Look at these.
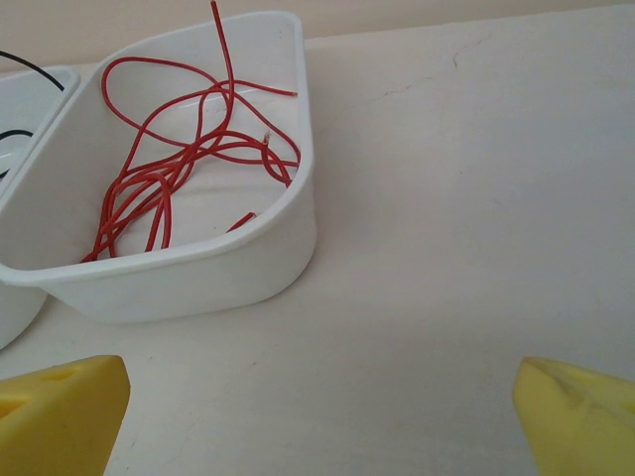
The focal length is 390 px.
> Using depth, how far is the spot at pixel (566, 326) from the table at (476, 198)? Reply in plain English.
Somewhere around 8.4 cm.
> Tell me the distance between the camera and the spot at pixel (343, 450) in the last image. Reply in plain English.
Close to 15.1 cm.
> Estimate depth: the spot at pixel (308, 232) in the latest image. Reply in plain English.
18.8 cm or so.
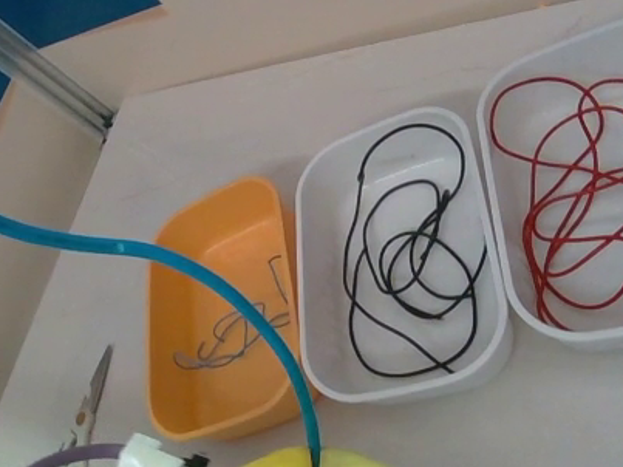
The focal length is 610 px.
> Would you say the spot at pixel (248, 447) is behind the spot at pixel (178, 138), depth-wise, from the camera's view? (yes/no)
No
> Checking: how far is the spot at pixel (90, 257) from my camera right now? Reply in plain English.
79.5 cm or so.
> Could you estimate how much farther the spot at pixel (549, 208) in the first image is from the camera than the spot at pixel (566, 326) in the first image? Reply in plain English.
4.1 cm more distance.
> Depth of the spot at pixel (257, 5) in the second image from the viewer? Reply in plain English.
Roughly 69.5 cm from the viewpoint.
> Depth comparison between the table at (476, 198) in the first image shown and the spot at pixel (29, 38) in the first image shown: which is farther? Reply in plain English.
Probably the spot at pixel (29, 38) in the first image shown.
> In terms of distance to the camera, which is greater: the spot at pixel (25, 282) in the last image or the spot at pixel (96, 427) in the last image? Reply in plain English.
I'd go with the spot at pixel (25, 282) in the last image.
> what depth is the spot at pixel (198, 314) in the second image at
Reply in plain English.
Roughly 63.5 cm.
